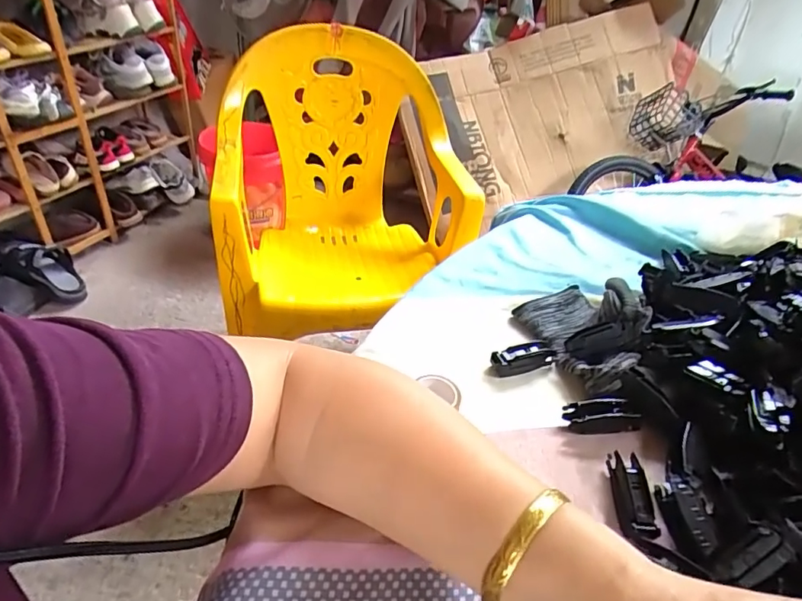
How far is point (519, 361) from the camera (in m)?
0.373
